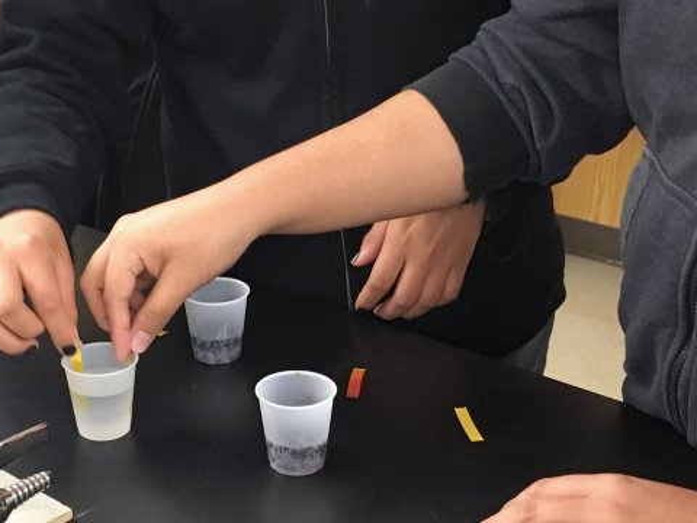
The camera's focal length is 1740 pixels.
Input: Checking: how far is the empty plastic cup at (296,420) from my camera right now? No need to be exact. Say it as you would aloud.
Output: Four feet.
